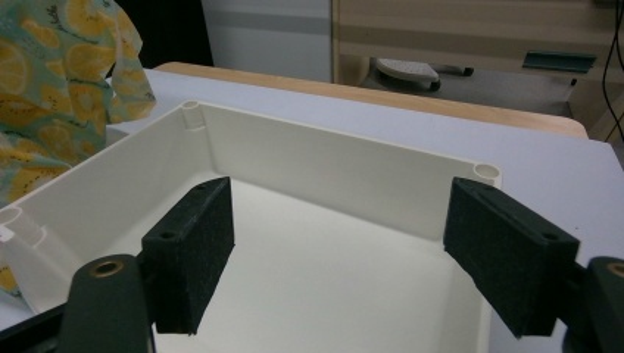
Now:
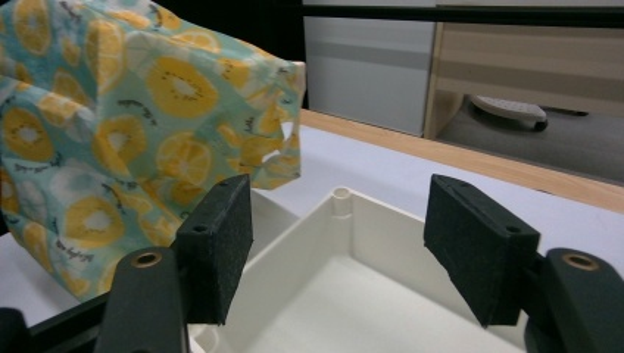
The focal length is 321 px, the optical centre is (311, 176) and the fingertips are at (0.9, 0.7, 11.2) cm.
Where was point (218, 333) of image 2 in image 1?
[46, 227]
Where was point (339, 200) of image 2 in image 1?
[187, 111]
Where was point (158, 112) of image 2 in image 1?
out of view
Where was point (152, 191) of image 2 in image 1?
out of view
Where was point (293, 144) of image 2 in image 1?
[129, 54]
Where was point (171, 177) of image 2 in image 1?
out of view
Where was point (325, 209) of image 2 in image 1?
[176, 123]
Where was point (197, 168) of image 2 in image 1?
[10, 73]
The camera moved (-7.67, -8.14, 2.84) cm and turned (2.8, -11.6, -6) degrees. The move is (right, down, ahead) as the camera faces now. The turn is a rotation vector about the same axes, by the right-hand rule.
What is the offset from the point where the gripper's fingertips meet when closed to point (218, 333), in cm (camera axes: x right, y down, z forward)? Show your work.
Same point in image 1: (46, 227)
Lens distortion: small
Corrected for the turn = (46, 227) rotated by (-2.8, 11.6, 6) degrees = (135, 214)
Parallax in y = 214 - 333 = -119 px
Pixels from centre = 214 - 176 = 38 px
Depth = (focal length · move down - pixels from centre · move ahead) / parallax = (321 · (-8.14) - 38 · 2.84) / (-119) = (-2612.94 - 107.92) / (-119) = -2720.86 / (-119) = 22.9 cm
Right of the camera = (x - centre x) · depth / focal length = (218 - 311) · 22.9 / 321 = -6.6 cm
Down from the camera = (y - centre y) · depth / focal length = (333 - 176) · 22.9 / 321 = 11.2 cm
Offset = (right, down, depth) - fingertips = (-6.6, 11.2, 22.9) - (0.9, 0.7, 11.2) = (-7.5, 10.5, 11.7) cm
If I closed now, would that point be between the fingertips? no
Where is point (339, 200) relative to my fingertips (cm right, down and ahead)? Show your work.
Same point in image 1: (187, 111)
Lens distortion: small
Corrected for the turn = (187, 111) rotated by (-2.8, 11.6, 6) degrees = (264, 122)
Parallax in y = 122 - 200 = -78 px
Pixels from centre = 122 - 176 = -54 px
Depth = (focal length · move down - pixels from centre · move ahead) / parallax = (321 · (-8.14) - (-54) · 2.84) / (-78) = (-2612.94 - (-153.36)) / (-78) = -2459.58 / (-78) = 31.5 cm
Right of the camera = (x - centre x) · depth / focal length = (339 - 311) · 31.5 / 321 = 2.7 cm
Down from the camera = (y - centre y) · depth / focal length = (200 - 176) · 31.5 / 321 = 2.4 cm
Offset = (right, down, depth) - fingertips = (2.7, 2.4, 31.5) - (0.9, 0.7, 11.2) = (1.8, 1.7, 20.3) cm
If I closed now, would that point be between the fingertips? no
